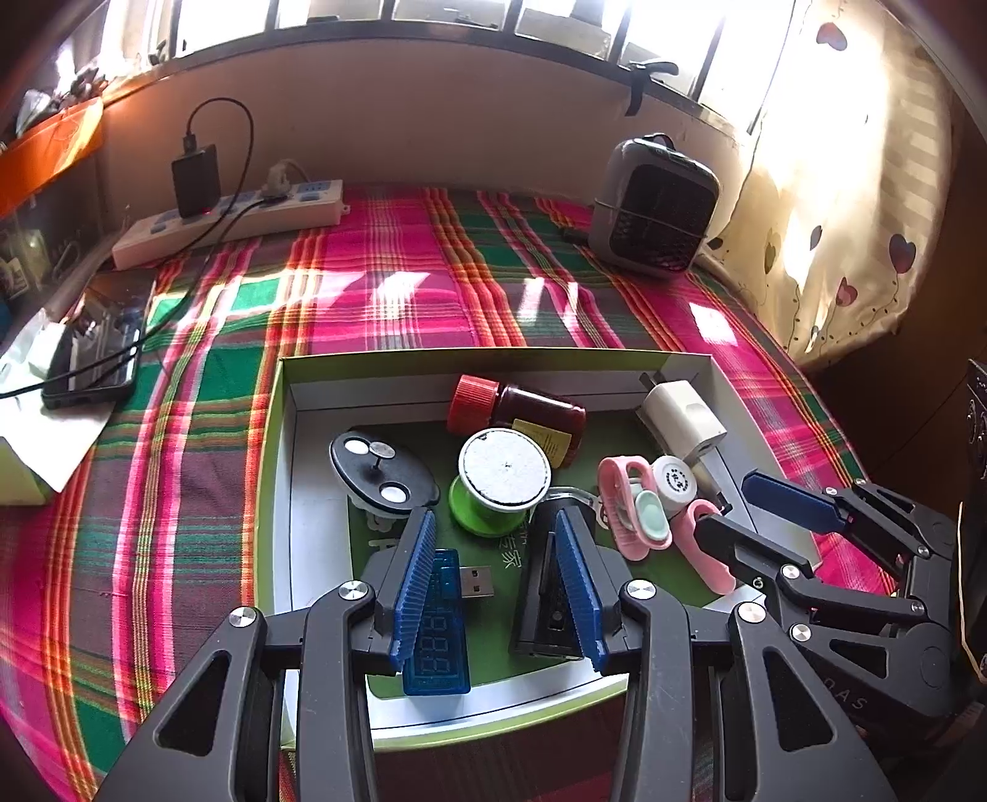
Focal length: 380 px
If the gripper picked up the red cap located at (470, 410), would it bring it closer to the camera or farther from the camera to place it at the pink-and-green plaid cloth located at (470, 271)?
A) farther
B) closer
A)
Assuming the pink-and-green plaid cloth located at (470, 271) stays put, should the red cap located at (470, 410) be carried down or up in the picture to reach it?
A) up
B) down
A)
